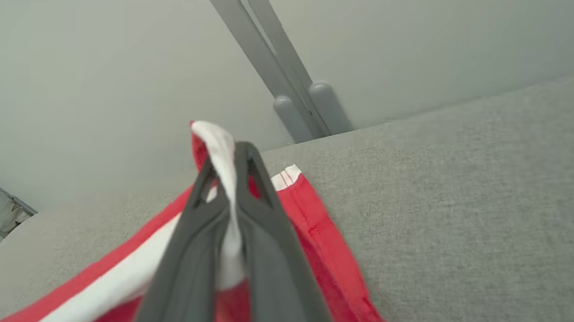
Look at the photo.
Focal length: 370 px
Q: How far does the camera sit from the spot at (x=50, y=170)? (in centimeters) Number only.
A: 93.4
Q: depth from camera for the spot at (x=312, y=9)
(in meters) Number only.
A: 0.539
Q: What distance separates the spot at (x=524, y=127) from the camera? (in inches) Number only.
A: 10.3
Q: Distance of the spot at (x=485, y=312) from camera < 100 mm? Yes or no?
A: No.
